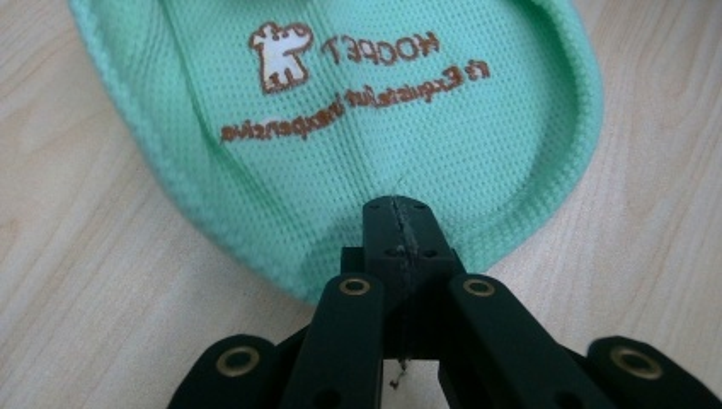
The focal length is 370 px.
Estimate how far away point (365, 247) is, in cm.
7.9
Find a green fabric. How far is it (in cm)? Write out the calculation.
Location: (477, 147)
Edges: (143, 149), (591, 149)
Span in the image = 591 - 143 = 448 px
True span: about 12.0 cm
Distance = focal length * true span / span in the image = 370 * 12.0 / 448 = 9.9 cm
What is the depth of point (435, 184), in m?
0.10
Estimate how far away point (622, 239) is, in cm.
12.1
